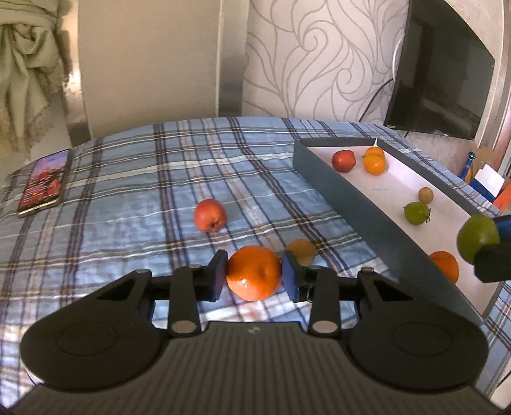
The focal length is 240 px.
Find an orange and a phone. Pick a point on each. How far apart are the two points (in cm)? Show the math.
Orange: pixel (254, 271), depth ≈ 13.1 cm
Phone: pixel (54, 166), depth ≈ 27.9 cm
Gap across the image ≈ 33.5 cm
Depth gap = 27.9 - 13.1 = 14.8 cm
Straight-line distance = √(gap across the image² + depth gap²) = √(33.5² + 14.8²) = 36.6 cm
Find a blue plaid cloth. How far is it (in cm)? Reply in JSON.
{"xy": [135, 186], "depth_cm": 26.6}
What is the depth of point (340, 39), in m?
0.506
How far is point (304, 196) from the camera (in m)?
0.276
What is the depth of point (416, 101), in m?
0.605
